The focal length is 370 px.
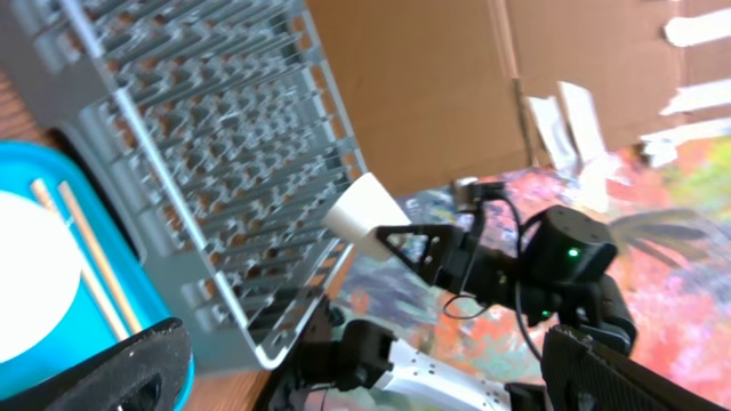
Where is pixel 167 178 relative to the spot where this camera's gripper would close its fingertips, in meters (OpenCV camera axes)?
(-0.186, -0.060, 0.250)

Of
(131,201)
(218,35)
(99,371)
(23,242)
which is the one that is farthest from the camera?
(218,35)

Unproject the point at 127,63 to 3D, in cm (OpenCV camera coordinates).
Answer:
(-27.6, -16.6, 42.3)

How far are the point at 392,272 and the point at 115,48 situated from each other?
90.8 centimetres

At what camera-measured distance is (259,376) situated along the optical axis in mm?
524

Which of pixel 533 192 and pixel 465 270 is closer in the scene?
pixel 465 270

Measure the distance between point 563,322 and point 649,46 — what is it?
0.642 m

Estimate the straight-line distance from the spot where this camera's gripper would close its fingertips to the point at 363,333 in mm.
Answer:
451

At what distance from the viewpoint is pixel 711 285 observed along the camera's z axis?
90.7 centimetres

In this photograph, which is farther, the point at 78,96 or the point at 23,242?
the point at 78,96

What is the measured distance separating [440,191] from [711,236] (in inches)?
24.73

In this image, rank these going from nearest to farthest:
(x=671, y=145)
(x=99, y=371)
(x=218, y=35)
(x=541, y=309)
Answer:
(x=99, y=371) → (x=541, y=309) → (x=218, y=35) → (x=671, y=145)

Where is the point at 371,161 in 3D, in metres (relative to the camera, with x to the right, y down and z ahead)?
(0.013, -0.123, 1.002)

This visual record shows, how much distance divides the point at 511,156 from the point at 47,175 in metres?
0.855

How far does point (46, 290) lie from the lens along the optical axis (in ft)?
0.929

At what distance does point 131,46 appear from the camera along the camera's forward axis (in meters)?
0.432

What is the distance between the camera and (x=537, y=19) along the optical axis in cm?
74.8

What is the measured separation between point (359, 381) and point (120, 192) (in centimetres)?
36.3

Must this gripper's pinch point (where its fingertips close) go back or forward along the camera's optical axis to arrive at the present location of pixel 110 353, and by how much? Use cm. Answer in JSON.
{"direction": "back", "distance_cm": 2.4}

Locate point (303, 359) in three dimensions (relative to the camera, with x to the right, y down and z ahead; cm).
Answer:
(-9.3, 22.3, 54.3)

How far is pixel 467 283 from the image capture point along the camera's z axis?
1.325ft

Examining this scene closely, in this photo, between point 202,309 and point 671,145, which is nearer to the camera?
point 202,309

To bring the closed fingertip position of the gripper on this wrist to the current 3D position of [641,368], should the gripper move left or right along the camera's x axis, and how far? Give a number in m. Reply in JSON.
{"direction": "right", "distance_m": 0.052}

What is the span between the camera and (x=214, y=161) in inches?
20.69

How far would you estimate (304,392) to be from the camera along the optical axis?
1.851 ft

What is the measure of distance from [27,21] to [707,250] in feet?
4.104

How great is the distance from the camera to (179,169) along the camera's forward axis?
0.470 m
